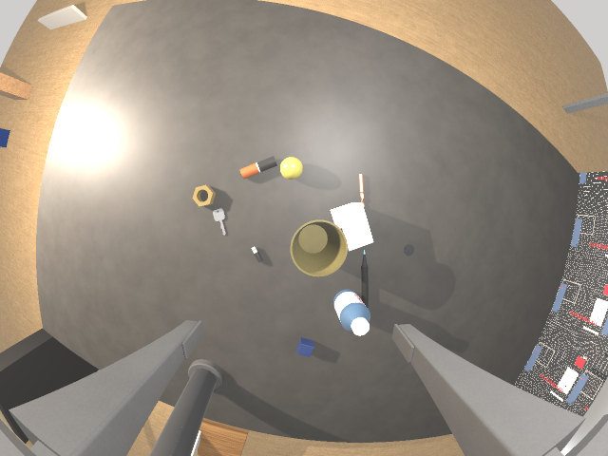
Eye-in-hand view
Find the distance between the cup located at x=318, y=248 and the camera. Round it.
approximately 49 cm
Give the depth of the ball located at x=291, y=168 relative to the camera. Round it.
approximately 43 cm
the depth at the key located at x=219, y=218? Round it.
approximately 48 cm
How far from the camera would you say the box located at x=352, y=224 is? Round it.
approximately 42 cm
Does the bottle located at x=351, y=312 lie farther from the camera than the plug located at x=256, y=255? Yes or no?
no
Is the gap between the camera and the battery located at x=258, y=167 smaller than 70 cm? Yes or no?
yes
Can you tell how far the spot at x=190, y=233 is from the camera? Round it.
approximately 48 cm
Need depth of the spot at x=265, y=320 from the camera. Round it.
approximately 51 cm
